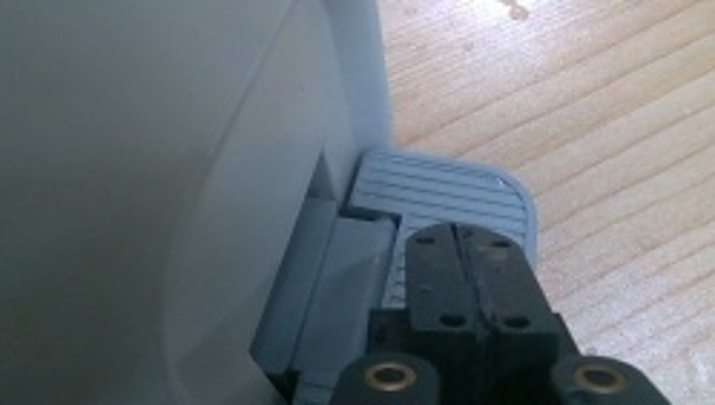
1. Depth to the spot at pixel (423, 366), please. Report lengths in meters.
Maybe 0.071 meters.
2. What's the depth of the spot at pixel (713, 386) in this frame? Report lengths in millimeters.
Around 112 millimeters.
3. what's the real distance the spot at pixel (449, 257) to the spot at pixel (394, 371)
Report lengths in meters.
0.025 meters or so.
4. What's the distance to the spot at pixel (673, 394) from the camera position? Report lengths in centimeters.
11.2 centimeters, roughly.
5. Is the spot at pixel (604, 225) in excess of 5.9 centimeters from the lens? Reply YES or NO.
YES
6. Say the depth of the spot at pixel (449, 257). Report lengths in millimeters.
I'd say 92 millimeters.
